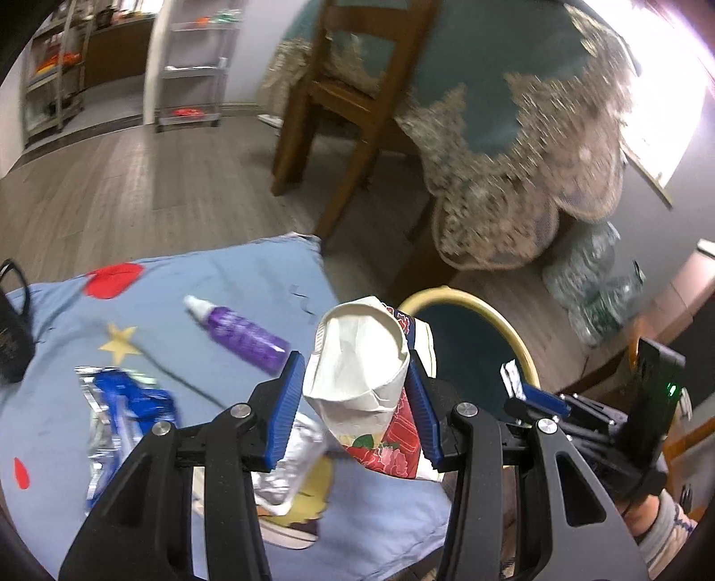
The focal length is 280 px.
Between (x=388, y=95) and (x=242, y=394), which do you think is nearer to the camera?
(x=242, y=394)

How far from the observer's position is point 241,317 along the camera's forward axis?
0.857 ft

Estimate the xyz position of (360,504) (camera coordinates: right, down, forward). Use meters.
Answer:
(0.006, 0.199, 0.202)

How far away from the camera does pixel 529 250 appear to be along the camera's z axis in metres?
0.35

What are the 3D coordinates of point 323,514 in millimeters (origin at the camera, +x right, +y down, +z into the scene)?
(-28, 198, 186)

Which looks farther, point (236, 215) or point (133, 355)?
point (236, 215)

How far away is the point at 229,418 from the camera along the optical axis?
7.0 cm

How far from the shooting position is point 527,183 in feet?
0.92

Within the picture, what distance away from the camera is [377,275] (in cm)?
76.9

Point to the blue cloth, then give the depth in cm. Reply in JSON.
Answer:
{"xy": [250, 277], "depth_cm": 32.2}

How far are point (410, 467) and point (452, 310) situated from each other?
319 millimetres

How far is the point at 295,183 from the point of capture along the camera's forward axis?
93.2 cm

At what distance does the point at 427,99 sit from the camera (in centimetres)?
37.5

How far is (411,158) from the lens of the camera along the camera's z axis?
1527 mm

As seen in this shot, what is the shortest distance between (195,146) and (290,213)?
2.026 feet

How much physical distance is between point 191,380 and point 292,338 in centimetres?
11.9

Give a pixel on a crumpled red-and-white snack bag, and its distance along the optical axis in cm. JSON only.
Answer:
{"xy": [362, 366], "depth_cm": 11.1}

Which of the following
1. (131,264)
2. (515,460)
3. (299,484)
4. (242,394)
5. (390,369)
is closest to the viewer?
(515,460)

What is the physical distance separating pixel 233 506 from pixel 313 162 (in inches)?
48.19
